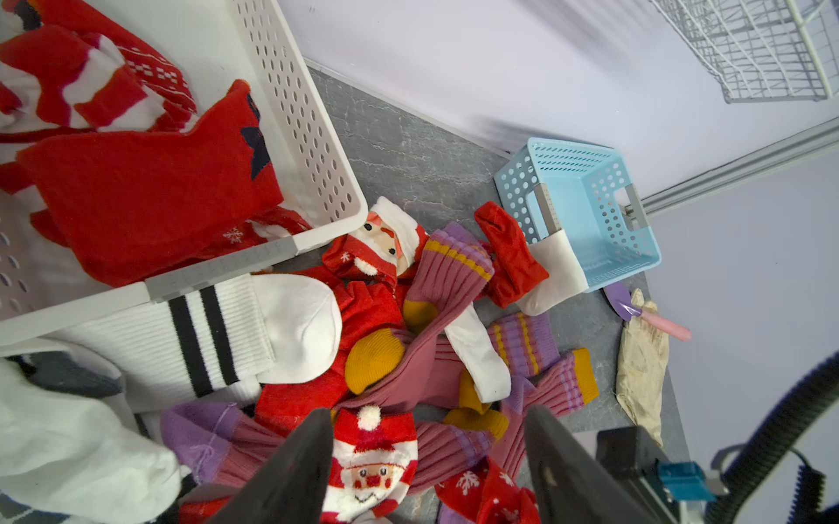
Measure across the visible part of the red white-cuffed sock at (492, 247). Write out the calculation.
True size ≈ 11.0 cm
Edges: (474, 217), (523, 297)
Apparent size = √((523 - 474)² + (297 - 217)²) = 94 px
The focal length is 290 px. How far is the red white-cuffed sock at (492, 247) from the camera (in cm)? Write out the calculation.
Depth = focal length · true size / apparent size = 290 · 11.0 / 94 = 33.9 cm
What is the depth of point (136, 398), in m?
0.19
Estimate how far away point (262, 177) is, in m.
0.23
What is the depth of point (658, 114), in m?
0.49
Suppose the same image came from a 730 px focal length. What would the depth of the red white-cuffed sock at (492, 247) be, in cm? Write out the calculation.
Depth = focal length · true size / apparent size = 730 · 11.0 / 94 = 85.4 cm
